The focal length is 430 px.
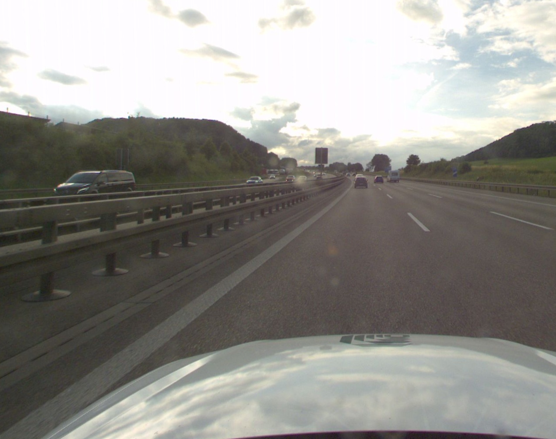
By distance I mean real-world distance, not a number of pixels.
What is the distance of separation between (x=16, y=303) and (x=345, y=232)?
7.24 metres

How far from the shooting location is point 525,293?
4966mm

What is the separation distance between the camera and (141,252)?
902cm

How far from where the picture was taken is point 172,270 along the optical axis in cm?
754

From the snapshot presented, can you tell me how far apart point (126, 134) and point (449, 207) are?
167 ft

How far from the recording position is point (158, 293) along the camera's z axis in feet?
20.0

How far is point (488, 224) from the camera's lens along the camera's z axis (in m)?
11.8

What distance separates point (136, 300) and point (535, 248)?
720 centimetres

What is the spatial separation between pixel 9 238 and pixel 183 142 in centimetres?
7897

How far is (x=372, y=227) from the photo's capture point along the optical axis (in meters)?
12.4

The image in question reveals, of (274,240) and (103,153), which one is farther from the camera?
(103,153)

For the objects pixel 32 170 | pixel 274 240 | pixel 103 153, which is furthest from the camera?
pixel 103 153

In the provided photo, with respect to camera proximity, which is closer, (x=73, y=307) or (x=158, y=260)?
(x=73, y=307)

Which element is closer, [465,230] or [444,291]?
[444,291]

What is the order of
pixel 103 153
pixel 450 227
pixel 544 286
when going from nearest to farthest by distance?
1. pixel 544 286
2. pixel 450 227
3. pixel 103 153

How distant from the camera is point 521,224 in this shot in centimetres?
1166

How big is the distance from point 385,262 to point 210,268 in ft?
9.63

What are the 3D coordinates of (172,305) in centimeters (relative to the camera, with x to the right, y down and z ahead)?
(-115, 97, 555)

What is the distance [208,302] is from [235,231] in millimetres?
6572

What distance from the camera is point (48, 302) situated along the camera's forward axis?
19.1ft

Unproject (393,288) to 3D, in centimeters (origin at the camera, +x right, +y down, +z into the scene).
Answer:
(160, 93, 571)

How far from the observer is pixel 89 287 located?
647cm

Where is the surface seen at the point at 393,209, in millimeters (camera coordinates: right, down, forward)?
(5175, -393, 18373)
